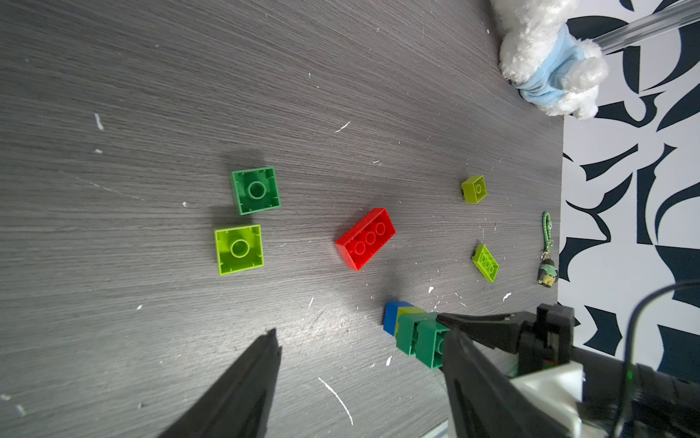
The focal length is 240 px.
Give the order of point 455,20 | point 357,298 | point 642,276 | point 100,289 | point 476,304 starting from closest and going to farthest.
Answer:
1. point 100,289
2. point 357,298
3. point 455,20
4. point 476,304
5. point 642,276

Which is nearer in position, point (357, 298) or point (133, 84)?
point (133, 84)

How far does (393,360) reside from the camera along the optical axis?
0.311 metres

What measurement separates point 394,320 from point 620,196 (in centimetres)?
71.0

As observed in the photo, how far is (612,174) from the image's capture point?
0.618 meters

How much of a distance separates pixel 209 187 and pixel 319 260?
117 mm

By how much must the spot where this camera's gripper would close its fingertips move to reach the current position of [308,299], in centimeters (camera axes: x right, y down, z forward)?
(-4.7, 3.2, 14.9)

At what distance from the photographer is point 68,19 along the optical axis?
15.1 cm

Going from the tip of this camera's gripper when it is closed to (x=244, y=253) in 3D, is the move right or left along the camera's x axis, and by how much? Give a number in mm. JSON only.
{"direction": "left", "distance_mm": 87}

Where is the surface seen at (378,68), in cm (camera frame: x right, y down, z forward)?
(2.7, -15.7, 28.9)

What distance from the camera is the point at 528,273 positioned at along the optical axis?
53.2 centimetres

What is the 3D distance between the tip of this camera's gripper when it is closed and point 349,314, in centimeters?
18.7

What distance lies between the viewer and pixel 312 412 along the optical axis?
24.8cm

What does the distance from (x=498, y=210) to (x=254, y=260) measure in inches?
16.96

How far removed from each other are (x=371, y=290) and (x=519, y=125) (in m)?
0.453

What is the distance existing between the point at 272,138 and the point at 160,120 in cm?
8.0

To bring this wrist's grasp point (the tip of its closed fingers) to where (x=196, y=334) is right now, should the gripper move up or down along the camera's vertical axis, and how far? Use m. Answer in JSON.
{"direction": "down", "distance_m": 0.040}

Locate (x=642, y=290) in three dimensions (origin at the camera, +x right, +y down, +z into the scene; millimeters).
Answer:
(669, 175, 569)

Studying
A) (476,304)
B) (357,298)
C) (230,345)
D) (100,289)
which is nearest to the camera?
(100,289)

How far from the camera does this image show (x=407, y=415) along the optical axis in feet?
1.071

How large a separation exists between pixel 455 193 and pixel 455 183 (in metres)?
0.015

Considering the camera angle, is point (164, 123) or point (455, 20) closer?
point (164, 123)

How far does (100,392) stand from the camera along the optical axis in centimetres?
16.2

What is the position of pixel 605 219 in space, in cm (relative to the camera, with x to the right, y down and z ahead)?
(63.5, 2.1, 62.2)

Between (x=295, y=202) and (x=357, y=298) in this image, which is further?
(x=357, y=298)

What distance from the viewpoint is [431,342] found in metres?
0.221

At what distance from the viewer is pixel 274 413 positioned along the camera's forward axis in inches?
8.92
